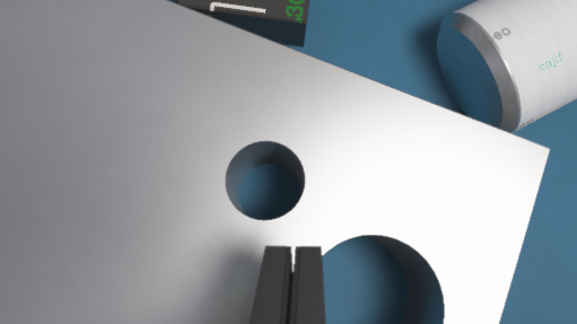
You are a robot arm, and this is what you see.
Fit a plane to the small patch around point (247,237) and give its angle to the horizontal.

About 0 degrees

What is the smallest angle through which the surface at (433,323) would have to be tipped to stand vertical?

About 0 degrees

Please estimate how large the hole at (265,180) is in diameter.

About 2.5 cm

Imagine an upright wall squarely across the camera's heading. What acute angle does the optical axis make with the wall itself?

About 8 degrees

